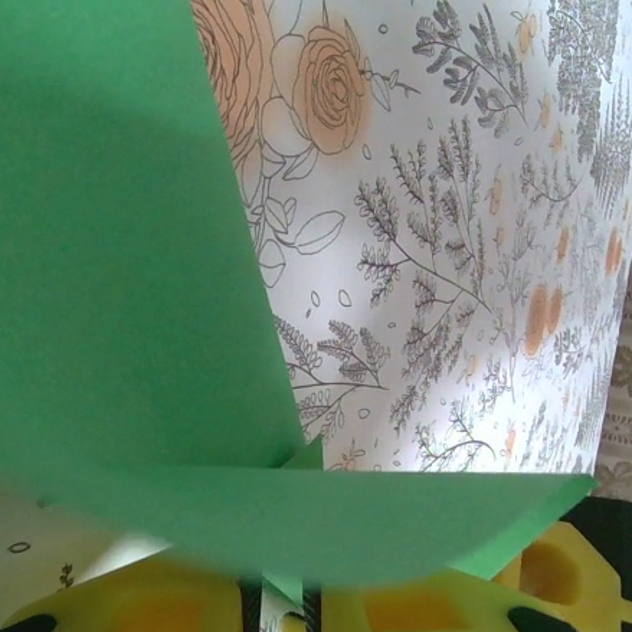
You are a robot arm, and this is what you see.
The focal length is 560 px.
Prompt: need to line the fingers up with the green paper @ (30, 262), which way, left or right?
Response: left

